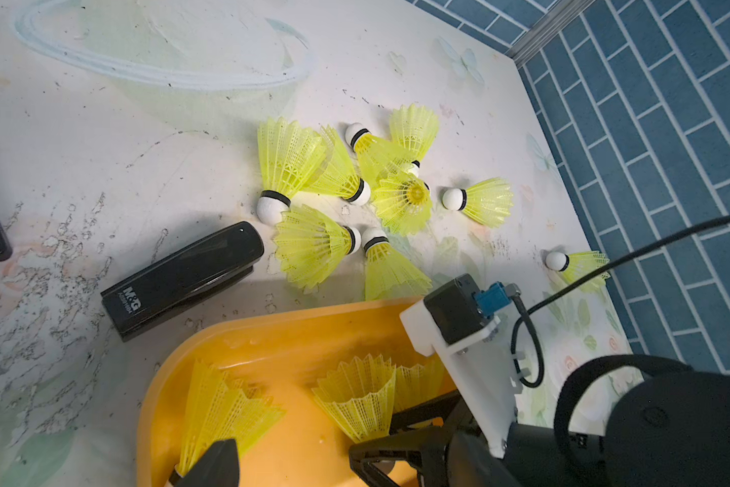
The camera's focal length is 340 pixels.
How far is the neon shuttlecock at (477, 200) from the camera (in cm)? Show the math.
True size ≈ 5.0 cm
Edge pixels: (474, 185), (484, 224)
Size in the image = sqrt((484 - 474)^2 + (224 - 185)^2) = 40 px
Depth = focal length * true size / size in the image = 340 * 5.0 / 40 = 42.5 cm
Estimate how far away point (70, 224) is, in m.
0.228
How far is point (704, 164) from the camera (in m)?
0.527
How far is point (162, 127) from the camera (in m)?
0.284
